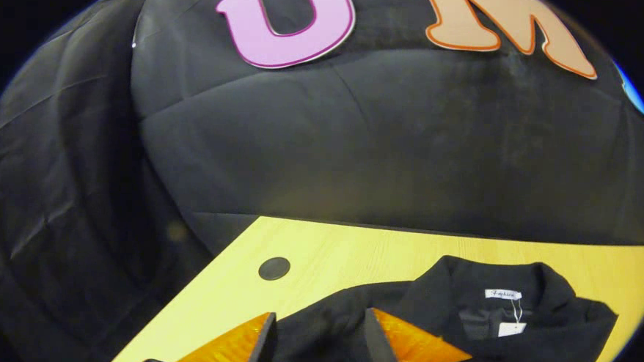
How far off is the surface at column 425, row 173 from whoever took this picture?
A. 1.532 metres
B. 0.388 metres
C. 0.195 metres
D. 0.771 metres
B
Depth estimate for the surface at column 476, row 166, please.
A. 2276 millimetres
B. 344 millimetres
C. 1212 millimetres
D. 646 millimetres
B
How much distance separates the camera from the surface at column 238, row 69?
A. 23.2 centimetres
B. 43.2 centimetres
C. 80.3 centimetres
B
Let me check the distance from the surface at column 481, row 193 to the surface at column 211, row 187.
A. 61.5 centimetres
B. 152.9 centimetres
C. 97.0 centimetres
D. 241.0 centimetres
A
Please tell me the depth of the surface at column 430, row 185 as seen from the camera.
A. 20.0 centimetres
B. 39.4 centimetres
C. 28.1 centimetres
B
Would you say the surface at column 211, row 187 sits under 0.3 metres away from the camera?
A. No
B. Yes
A
